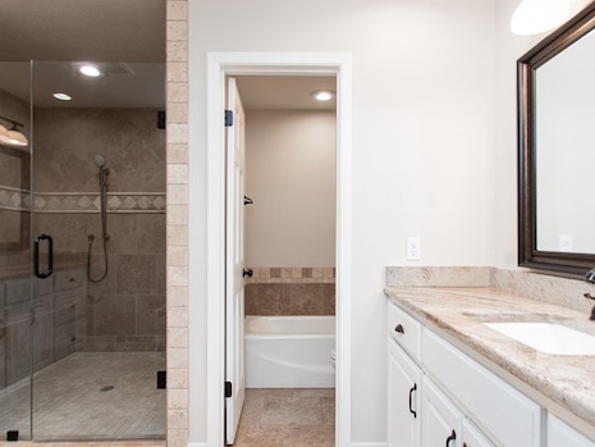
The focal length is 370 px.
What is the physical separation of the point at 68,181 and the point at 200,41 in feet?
6.09

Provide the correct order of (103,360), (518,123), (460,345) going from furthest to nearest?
1. (103,360)
2. (518,123)
3. (460,345)

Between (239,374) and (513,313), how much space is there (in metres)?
1.64

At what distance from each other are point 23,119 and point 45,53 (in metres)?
0.53

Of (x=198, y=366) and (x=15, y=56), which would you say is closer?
(x=198, y=366)

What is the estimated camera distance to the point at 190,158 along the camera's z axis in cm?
190

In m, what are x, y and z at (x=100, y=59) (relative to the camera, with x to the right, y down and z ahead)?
(-1.48, -1.23, 2.77)

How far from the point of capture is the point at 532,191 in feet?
5.39

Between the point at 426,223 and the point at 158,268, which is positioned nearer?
the point at 426,223

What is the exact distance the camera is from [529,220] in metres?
1.65

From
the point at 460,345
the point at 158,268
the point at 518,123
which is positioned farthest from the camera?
the point at 158,268

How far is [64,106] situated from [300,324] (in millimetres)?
2558

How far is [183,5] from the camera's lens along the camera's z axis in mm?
1879

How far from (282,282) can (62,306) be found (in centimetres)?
184

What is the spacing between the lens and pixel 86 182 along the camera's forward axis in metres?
3.04

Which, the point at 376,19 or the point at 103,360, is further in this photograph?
the point at 103,360

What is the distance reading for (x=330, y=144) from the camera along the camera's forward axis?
3565 mm

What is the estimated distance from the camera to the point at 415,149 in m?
1.93

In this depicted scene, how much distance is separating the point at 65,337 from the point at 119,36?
2.37 meters

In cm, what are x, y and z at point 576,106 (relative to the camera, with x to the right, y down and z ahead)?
(107, -45, 140)

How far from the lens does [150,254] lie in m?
2.71

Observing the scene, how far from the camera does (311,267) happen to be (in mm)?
3552

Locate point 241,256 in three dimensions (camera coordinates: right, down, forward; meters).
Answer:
(-0.36, 0.21, 2.36)
